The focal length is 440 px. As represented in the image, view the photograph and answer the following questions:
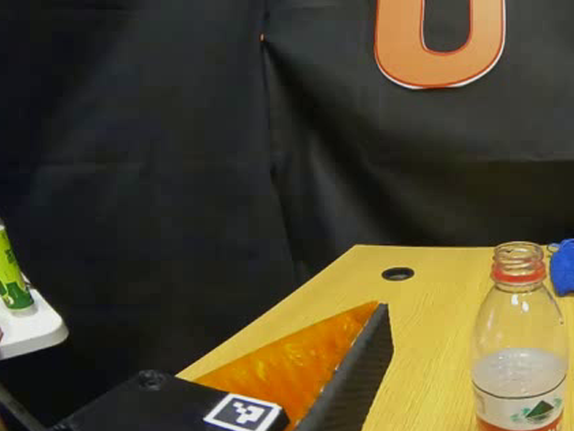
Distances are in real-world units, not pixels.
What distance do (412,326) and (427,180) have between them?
0.35 meters

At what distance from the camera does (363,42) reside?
751mm

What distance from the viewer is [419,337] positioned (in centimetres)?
45.5

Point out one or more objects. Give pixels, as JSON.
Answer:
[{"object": "clear water bottle", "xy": [520, 364]}]

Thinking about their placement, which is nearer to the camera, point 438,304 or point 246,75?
point 438,304

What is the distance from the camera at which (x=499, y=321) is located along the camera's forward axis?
7.62 inches

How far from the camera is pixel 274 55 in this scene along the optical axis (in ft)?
2.80

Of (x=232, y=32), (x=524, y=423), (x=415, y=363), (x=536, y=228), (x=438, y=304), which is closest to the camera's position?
(x=524, y=423)

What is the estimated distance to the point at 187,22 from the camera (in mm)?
758

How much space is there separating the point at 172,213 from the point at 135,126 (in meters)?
0.18

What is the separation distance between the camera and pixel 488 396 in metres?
0.20

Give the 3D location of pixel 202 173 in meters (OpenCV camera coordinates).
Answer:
(-0.164, -0.078, 0.824)

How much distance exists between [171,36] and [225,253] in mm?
460

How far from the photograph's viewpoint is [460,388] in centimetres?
34.8

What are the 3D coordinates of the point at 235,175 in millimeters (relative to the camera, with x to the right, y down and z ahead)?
(-103, -82, 855)

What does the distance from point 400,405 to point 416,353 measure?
91mm

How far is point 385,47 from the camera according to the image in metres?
0.73

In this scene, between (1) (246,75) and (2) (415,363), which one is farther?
(1) (246,75)
